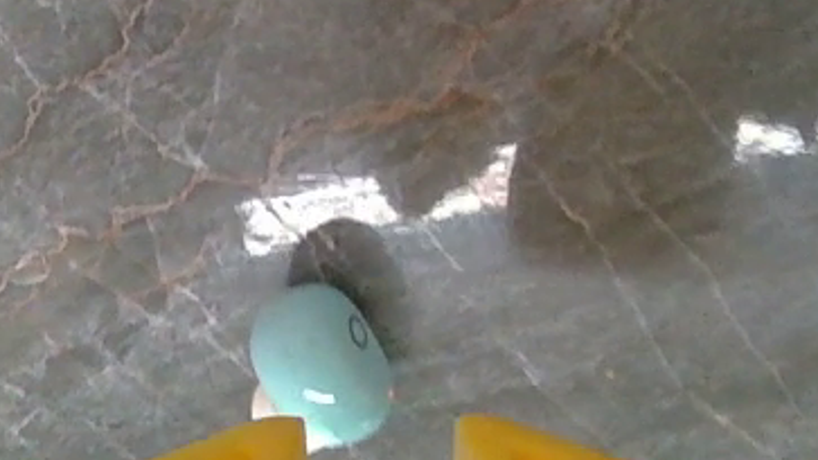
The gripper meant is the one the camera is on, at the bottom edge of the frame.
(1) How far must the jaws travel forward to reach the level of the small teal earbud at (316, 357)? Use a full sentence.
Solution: The fingertips would come level with the small teal earbud at (316, 357) after a forward move of 1.6 centimetres.
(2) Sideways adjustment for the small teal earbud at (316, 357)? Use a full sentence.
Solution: Lining my fingers up with the small teal earbud at (316, 357) takes a sideways move of 0.8 centimetres left.
